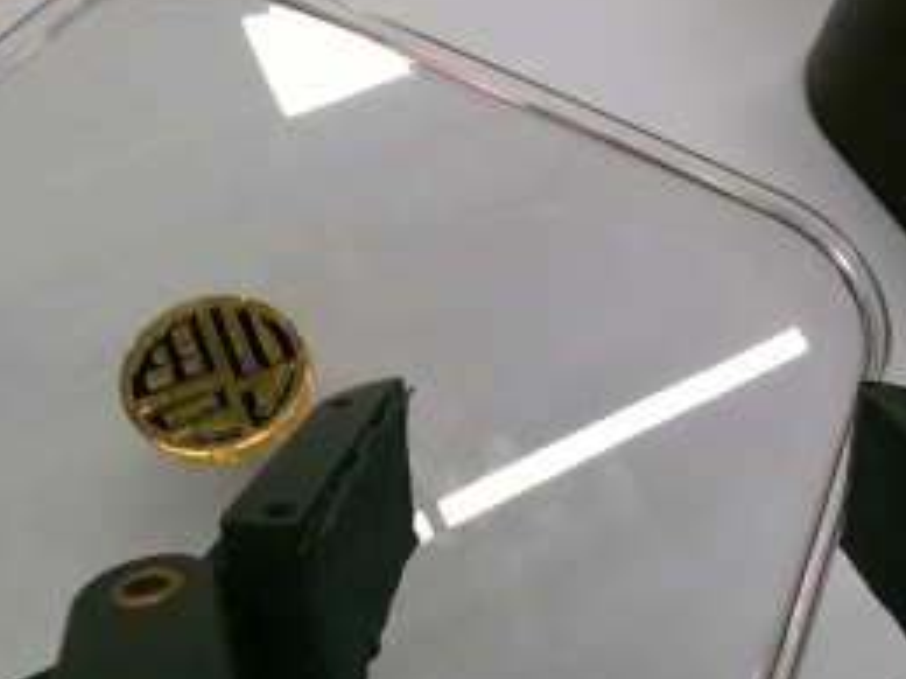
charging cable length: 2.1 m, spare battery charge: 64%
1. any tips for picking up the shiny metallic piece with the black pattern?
Grip it gently by its rim so the patterned face doesn't get scratched.
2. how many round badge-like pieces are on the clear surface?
just one
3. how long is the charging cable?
2.1 m
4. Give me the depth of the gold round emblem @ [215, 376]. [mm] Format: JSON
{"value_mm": 138}
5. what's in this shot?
A gripper's dark jaws over a clear, rounded-corner tray or lid on a pale surface, with a round gold and black emblem on the left and bright light reflections.
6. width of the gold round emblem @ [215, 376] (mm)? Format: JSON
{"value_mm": 32}
